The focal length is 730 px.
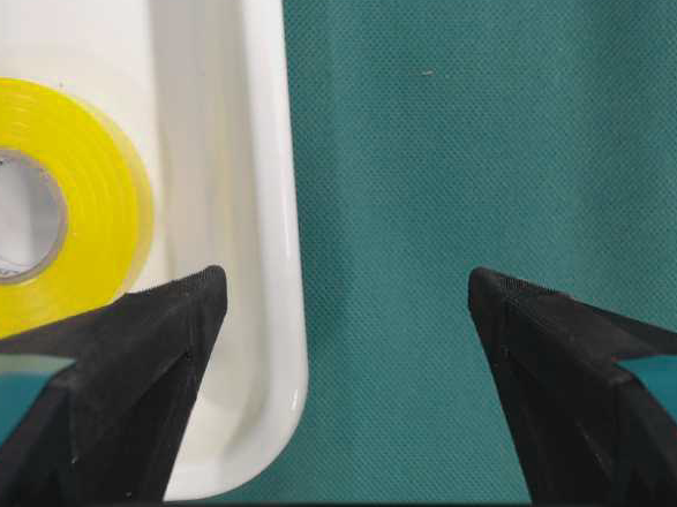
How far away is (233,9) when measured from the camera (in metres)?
0.174

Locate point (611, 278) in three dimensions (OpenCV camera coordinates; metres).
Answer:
(0.081, 0.007, 0.220)

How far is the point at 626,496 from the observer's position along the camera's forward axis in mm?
89

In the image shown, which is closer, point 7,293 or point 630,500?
point 630,500

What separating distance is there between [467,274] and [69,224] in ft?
0.375

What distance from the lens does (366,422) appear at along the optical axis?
22.4 centimetres

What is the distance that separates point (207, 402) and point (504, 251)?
3.83 inches

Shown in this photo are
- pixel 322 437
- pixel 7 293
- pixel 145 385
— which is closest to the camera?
pixel 145 385

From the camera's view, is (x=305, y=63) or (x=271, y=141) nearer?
(x=271, y=141)

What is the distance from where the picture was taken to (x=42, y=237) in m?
0.213

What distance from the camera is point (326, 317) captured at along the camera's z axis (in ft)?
0.725

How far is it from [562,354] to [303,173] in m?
0.123

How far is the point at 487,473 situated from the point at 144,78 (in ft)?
0.513

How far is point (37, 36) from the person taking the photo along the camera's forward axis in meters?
0.211

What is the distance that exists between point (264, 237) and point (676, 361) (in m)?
0.101

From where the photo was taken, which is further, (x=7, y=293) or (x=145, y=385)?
(x=7, y=293)

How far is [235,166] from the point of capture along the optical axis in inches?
8.19

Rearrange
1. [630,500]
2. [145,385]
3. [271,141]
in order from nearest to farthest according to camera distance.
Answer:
[630,500], [145,385], [271,141]

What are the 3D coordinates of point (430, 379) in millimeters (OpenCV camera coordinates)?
(28, 38, 223)

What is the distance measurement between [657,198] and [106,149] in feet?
0.520

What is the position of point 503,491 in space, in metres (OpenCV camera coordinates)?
(0.051, 0.073, 0.225)

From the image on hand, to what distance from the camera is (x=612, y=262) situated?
22.0 cm

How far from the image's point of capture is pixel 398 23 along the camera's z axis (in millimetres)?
213
